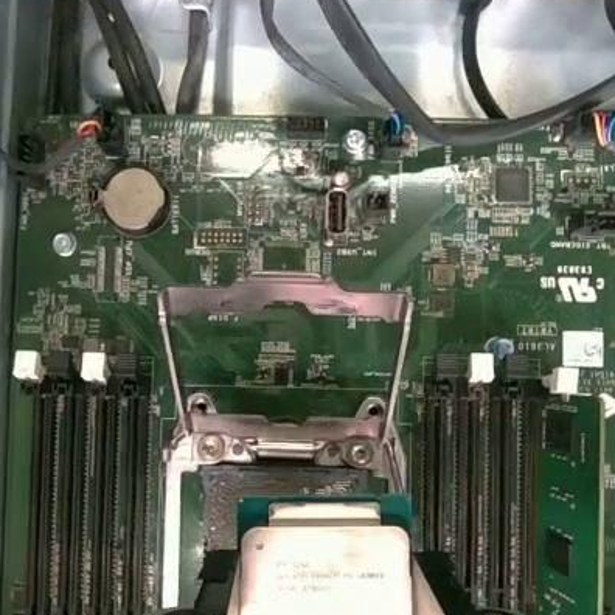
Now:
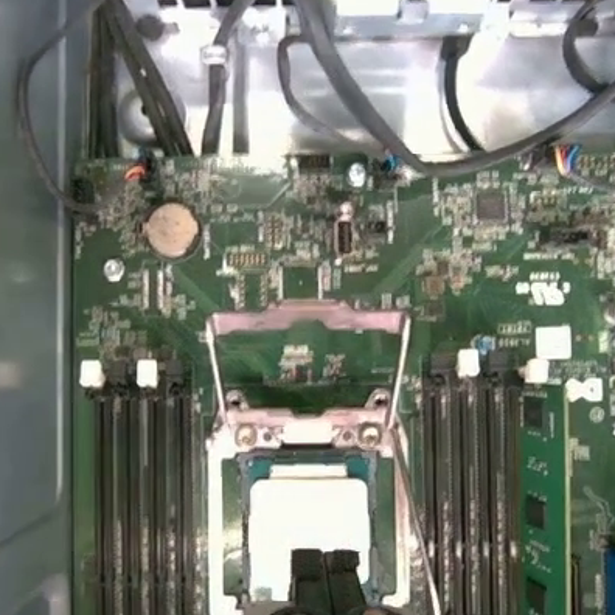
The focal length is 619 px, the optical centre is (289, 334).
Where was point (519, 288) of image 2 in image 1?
[544, 282]
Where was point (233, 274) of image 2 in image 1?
[205, 253]
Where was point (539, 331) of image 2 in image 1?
[567, 334]
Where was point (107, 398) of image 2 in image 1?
[49, 395]
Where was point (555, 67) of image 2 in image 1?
[593, 25]
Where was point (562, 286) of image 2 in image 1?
[596, 282]
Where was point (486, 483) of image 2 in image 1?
[498, 514]
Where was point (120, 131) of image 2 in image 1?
[83, 86]
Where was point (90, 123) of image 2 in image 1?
[49, 75]
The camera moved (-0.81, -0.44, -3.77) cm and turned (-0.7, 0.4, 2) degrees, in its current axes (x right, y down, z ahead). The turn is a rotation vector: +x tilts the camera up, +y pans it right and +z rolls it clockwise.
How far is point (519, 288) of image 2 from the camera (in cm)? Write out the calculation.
In image 1: (544, 282)
Lens distortion: small
Without the rotation = (544, 282) rotated by (0.7, -0.4, -2) degrees = (537, 266)
Parallax in y = 266 - 288 = -22 px
Pixels from centre = 266 - 334 = -68 px
Depth = (focal length * move down - pixels from centre * move ahead) / parallax = (619 * (-0.44) - (-68) * (-3.77)) / (-22) = (-272.36 - 256.36) / (-22) = -528.72 / (-22) = 24.0 cm
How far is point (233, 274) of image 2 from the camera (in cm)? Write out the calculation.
In image 1: (205, 253)
Lens distortion: small
Without the rotation = (205, 253) rotated by (0.7, -0.4, -2) degrees = (198, 248)
Parallax in x = 198 - 233 = -35 px
Pixels from centre = 198 - 289 = -91 px
Depth = (focal length * move right - pixels from centre * move ahead) / parallax = (619 * (-0.81) - (-91) * (-3.77)) / (-35) = (-501.39 - 343.07) / (-35) = -844.46 / (-35) = 24.1 cm
